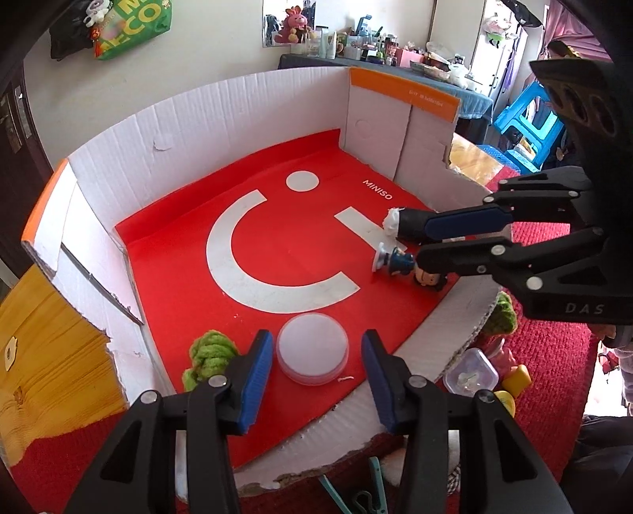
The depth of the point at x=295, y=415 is 11.1 centimetres.
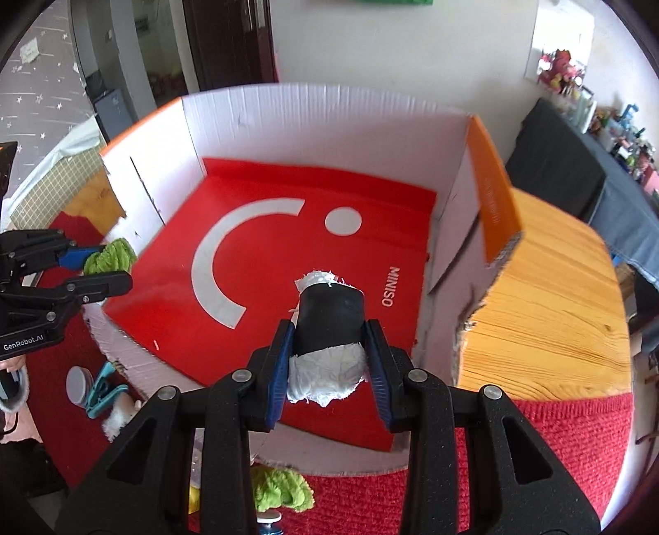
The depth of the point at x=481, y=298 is 9.6 centimetres.
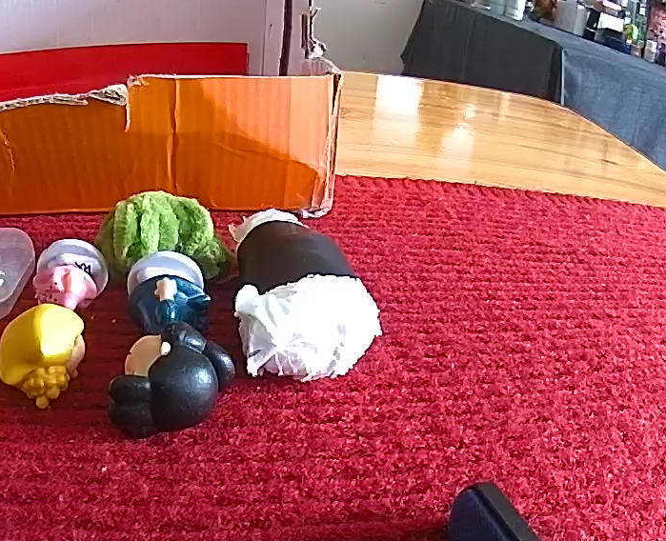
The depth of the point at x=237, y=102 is 18.5 centimetres.
